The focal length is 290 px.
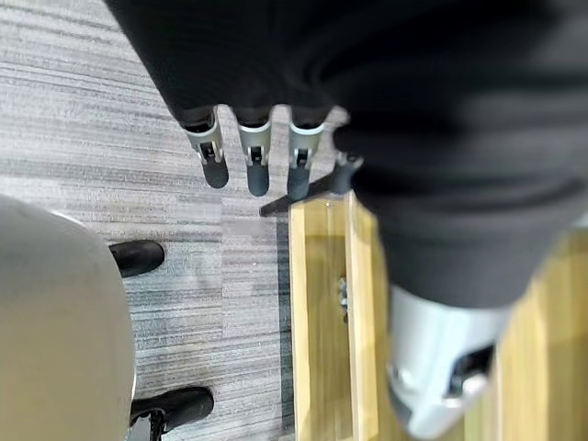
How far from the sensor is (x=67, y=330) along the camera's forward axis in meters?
0.147

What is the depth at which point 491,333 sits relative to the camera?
7.6 cm

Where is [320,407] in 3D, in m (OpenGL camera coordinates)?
(0.038, -0.333, -0.566)

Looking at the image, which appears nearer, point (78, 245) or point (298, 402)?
point (78, 245)

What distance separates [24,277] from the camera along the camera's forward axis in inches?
5.40

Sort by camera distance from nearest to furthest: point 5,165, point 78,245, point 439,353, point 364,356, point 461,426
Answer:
point 439,353
point 78,245
point 461,426
point 364,356
point 5,165

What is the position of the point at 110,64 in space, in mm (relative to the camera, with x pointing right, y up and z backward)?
(-349, 319, -527)

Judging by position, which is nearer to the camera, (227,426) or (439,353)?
(439,353)

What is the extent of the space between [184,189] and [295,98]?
55.1 cm

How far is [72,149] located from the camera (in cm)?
49.9

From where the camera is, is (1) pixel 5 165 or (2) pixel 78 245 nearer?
(2) pixel 78 245

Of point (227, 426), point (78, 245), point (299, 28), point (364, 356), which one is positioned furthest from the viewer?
point (227, 426)

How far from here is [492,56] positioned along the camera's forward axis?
5.3cm

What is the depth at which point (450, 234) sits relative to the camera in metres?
0.054

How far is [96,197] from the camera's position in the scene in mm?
511

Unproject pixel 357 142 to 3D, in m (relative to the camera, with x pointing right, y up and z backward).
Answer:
(0.012, 0.020, -0.061)

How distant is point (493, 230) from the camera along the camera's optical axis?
50 mm

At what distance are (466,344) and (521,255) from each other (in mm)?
29

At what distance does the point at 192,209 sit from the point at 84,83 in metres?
0.282

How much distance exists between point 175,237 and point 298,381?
36.9 centimetres

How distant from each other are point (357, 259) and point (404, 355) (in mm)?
317

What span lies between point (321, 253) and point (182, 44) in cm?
52.6

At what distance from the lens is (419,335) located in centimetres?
7.6
